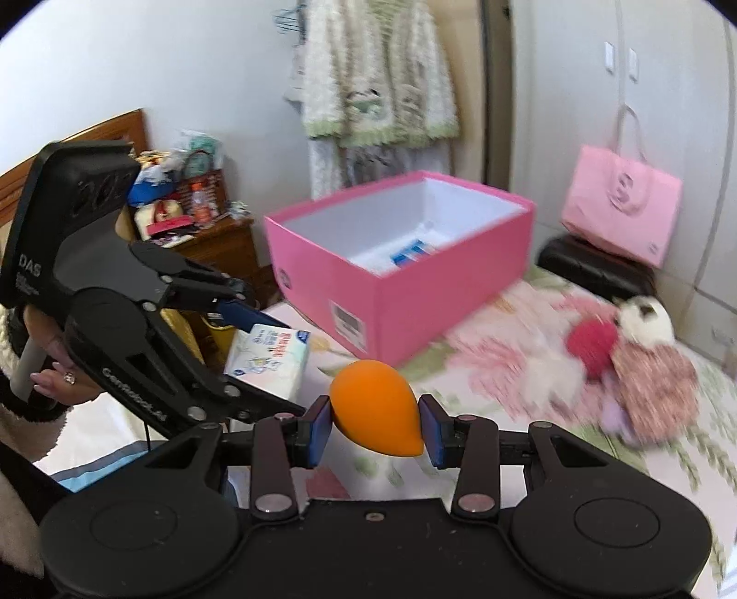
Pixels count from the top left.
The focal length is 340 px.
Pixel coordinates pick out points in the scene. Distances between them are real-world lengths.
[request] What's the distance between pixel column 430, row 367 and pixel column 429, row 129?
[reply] 105.0 cm
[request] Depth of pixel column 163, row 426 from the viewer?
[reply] 12.0 cm
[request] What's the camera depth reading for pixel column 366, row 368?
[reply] 14.8 cm
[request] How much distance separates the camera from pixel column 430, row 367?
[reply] 33.4 cm
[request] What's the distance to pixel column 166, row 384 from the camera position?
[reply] 12.4 cm
